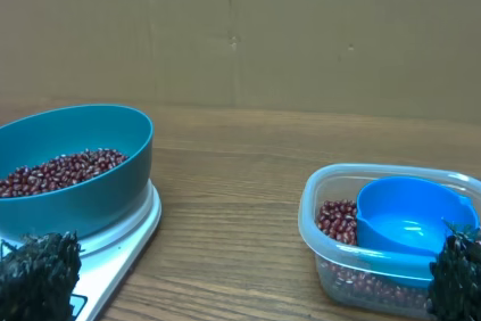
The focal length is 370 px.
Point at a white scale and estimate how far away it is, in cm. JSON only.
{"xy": [113, 246], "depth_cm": 32.0}
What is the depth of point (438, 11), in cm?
53.0
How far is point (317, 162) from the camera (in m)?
0.49
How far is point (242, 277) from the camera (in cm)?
31.9
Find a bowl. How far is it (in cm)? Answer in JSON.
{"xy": [85, 206], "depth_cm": 28.3}
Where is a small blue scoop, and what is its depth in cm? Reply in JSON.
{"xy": [406, 204], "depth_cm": 31.4}
